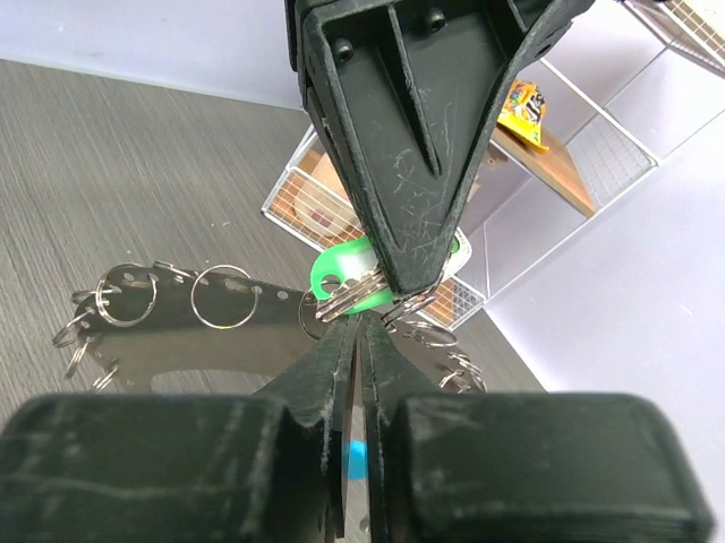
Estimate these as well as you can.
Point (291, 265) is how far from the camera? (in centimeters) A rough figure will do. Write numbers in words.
fifty-two centimetres
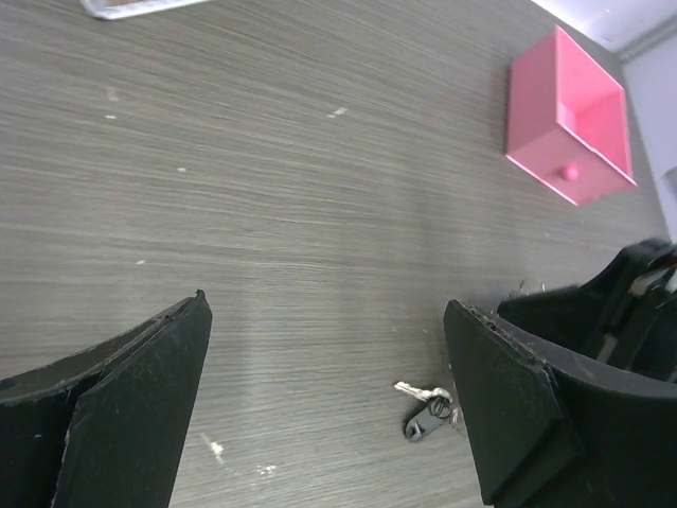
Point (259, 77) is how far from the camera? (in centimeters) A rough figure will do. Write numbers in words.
thirty-five centimetres
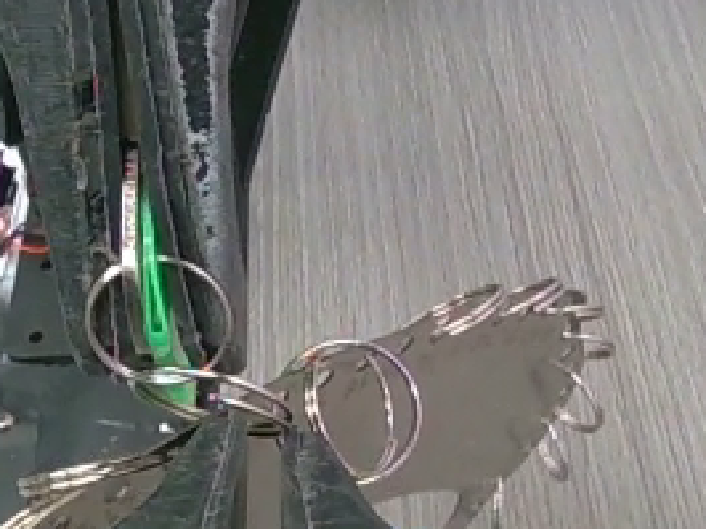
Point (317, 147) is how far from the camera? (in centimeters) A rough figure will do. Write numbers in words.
fifty-one centimetres
